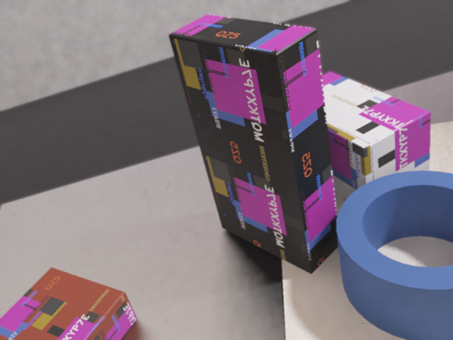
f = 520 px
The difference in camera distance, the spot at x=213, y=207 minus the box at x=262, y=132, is 14.0 cm.
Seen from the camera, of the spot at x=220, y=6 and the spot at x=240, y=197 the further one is the spot at x=220, y=6.
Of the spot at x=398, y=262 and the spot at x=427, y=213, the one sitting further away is the spot at x=427, y=213.
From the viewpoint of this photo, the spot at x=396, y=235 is 38.0 cm away.
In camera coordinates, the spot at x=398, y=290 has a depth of 29.3 cm.
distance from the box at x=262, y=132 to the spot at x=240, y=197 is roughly 7.7 cm
